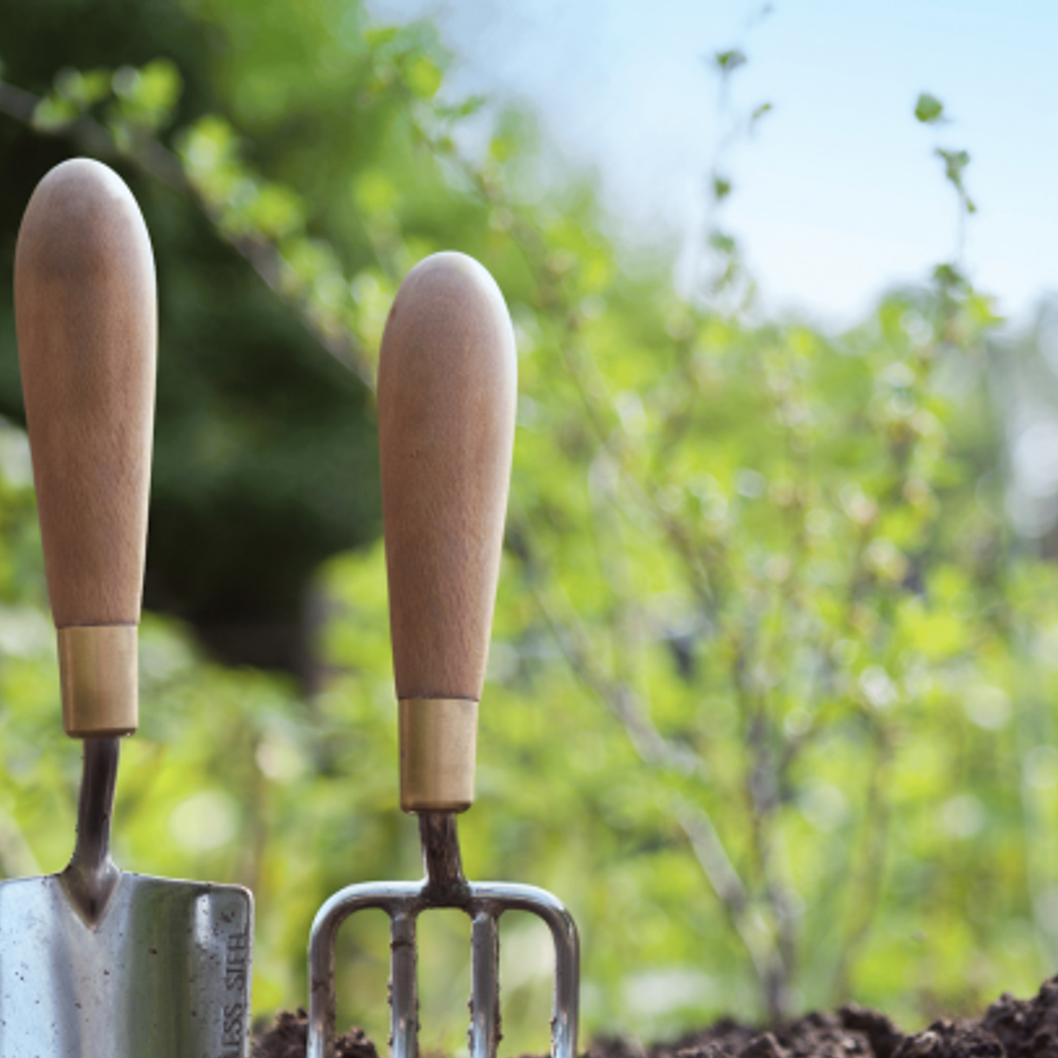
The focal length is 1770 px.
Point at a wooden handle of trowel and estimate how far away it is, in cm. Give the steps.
Position in the image: (87, 427)
Edge pixels: (76, 162), (102, 734)
Size in pixels = √((102 − 76)² + (734 − 162)²) = 573 px
Actual size ≈ 14.9 cm
Distance from the camera = focal length × actual size / size in pixels = 1770 × 14.9 / 573 = 46.0 cm
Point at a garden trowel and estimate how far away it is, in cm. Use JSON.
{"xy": [92, 939], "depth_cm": 48.2}
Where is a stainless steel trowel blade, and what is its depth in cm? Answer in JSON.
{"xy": [100, 1020], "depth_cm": 47.6}
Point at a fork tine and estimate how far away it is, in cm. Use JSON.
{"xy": [482, 1048], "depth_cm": 45.4}
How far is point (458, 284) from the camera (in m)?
0.443
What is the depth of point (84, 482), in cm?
46.3
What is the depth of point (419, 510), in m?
0.445
